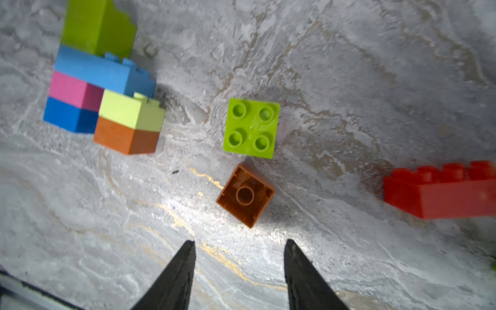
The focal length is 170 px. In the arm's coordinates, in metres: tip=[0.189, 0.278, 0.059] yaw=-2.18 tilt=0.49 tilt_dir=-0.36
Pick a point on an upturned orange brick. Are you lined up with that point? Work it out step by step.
Upturned orange brick: pixel (246, 195)
Spot straight below the gripper: (247, 228)
Error right in the image ≈ -0.002 m
Error up in the image ≈ 0.020 m
Image right, in the arm's axes = (cos(yaw), sin(yaw)) = (cos(-2.18), sin(-2.18)) = (-0.572, -0.820)
Image up, in the arm's axes = (-sin(yaw), cos(yaw)) = (0.820, -0.572)
Move = error right · image right + error up · image up = -0.002 · (-0.572, -0.820) + 0.020 · (0.820, -0.572) = (0.018, -0.010) m
Target = tip + move = (0.189, 0.278) + (0.018, -0.010) = (0.207, 0.268) m
Length of the move = √(0.018² + (-0.010)²) = 0.021 m
Lined up (within 0.02 m)? 0.021 ≥ 0.02, so no
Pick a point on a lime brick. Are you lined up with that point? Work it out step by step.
Lime brick: pixel (250, 129)
Spot straight below the gripper: (247, 228)
Error right in the image ≈ 0.003 m
Error up in the image ≈ 0.063 m
Image right, in the arm's axes = (cos(yaw), sin(yaw)) = (cos(-2.18), sin(-2.18)) = (-0.572, -0.820)
Image up, in the arm's axes = (-sin(yaw), cos(yaw)) = (0.820, -0.572)
Move = error right · image right + error up · image up = 0.003 · (-0.572, -0.820) + 0.063 · (0.820, -0.572) = (0.050, -0.038) m
Target = tip + move = (0.189, 0.278) + (0.050, -0.038) = (0.239, 0.240) m
Length of the move = √(0.050² + (-0.038)²) = 0.063 m
Lined up (within 0.02 m)? 0.063 ≥ 0.02, so no
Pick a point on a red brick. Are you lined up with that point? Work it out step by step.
Red brick: pixel (439, 193)
Spot straight below the gripper: (247, 228)
Error right in the image ≈ 0.113 m
Error up in the image ≈ 0.029 m
Image right, in the arm's axes = (cos(yaw), sin(yaw)) = (cos(-2.18), sin(-2.18)) = (-0.572, -0.820)
Image up, in the arm's axes = (-sin(yaw), cos(yaw)) = (0.820, -0.572)
Move = error right · image right + error up · image up = 0.113 · (-0.572, -0.820) + 0.029 · (0.820, -0.572) = (-0.041, -0.109) m
Target = tip + move = (0.189, 0.278) + (-0.041, -0.109) = (0.148, 0.169) m
Length of the move = √((-0.041)² + (-0.109)²) = 0.116 m
Lined up (within 0.02 m)? 0.116 ≥ 0.02, so no
